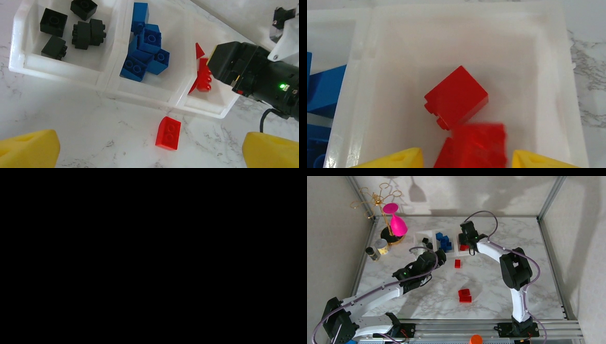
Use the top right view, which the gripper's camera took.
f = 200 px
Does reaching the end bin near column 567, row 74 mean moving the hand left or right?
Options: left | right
right

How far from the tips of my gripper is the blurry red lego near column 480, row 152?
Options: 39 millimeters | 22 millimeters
39 millimeters

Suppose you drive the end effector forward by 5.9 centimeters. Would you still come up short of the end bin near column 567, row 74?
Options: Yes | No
No

